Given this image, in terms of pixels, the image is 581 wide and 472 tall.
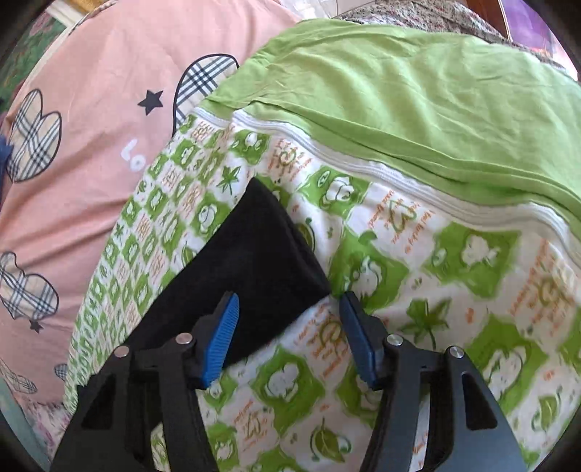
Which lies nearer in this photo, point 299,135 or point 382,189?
point 382,189

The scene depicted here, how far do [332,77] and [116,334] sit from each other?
35.7cm

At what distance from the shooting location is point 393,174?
0.324 feet

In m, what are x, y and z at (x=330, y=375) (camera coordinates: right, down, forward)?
(0.018, 0.059, 0.083)

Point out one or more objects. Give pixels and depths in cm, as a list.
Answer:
- checked sheet [453, 275]: 7.0 cm
- plain green cloth [417, 97]: 10.6 cm

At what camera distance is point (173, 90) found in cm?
26.6

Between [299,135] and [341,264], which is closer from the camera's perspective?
[341,264]

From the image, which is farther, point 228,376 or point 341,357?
point 228,376

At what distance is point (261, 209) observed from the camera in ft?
0.45

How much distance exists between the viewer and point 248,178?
0.498 feet

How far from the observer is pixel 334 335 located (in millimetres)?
90

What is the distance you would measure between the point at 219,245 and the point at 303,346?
0.09 m

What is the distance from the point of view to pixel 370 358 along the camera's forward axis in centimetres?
6.1

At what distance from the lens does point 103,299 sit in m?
0.25

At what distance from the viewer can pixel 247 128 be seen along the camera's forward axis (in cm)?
17.0

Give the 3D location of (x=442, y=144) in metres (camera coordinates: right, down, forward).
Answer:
(0.081, -0.050, 0.089)

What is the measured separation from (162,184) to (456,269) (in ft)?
0.94

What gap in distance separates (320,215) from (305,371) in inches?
3.02
